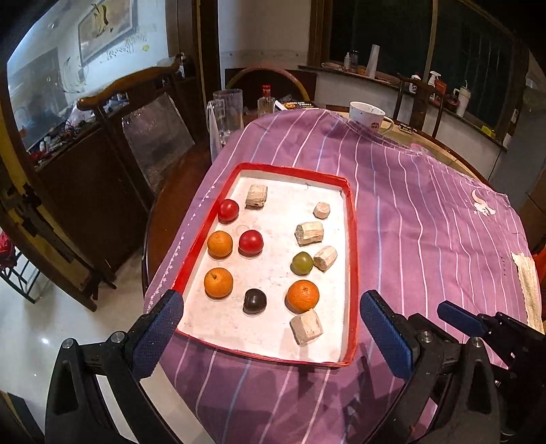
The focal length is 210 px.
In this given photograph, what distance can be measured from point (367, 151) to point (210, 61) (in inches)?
59.45

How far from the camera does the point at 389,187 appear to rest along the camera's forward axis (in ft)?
1.264

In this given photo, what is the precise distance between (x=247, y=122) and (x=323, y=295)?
609mm

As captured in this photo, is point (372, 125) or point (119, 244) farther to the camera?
point (119, 244)

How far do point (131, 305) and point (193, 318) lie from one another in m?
1.051

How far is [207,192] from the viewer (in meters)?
0.358

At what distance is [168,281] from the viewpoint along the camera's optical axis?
267mm

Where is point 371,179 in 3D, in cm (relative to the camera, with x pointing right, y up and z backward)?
(20.8, 10.5, -39.4)

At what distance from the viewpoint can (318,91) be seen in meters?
1.369

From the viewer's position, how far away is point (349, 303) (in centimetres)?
22.9

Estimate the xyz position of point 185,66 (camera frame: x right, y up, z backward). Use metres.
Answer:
(-0.597, 1.132, -1.032)

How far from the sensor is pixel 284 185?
0.371 metres

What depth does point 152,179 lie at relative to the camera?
0.593m

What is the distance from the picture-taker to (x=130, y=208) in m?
1.001

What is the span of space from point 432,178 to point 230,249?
0.498m

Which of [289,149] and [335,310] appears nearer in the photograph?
[335,310]

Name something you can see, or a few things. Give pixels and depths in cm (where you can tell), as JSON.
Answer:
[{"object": "white mug", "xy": [368, 116], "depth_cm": 43.9}, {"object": "red-rimmed white tray", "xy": [353, 239], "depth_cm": 27.0}, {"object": "dark plum", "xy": [254, 300], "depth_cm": 21.7}, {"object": "glass pitcher", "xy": [227, 112]}, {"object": "small bottle", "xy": [266, 100], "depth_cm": 58.8}, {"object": "green fruit", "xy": [302, 263], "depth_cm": 24.9}]

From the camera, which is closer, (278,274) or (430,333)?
(430,333)
